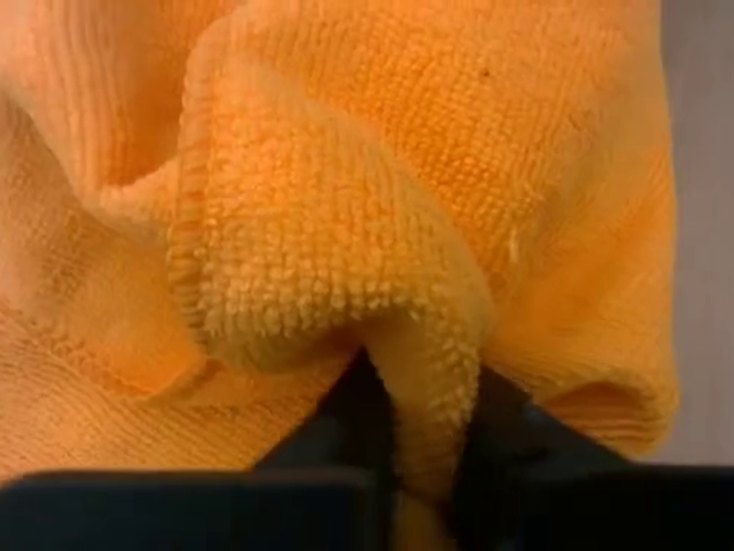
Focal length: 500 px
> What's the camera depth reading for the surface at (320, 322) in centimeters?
7.6
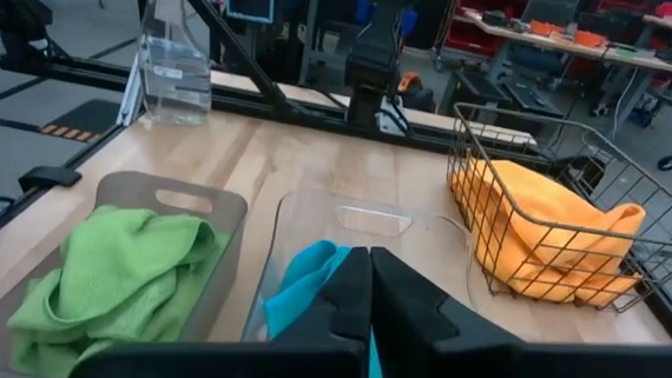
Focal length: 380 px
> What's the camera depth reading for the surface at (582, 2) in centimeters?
388.0
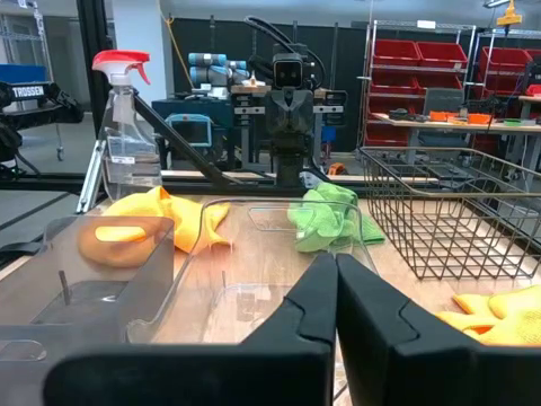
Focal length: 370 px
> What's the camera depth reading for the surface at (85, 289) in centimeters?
43.4
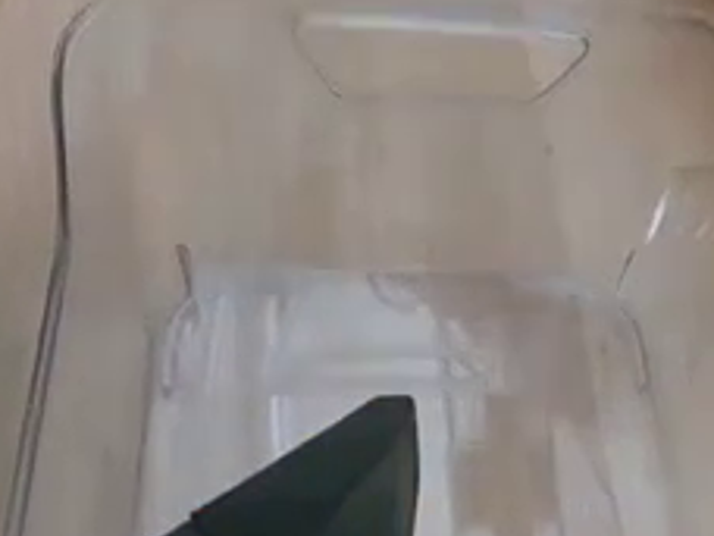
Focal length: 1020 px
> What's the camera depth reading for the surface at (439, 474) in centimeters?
28.6
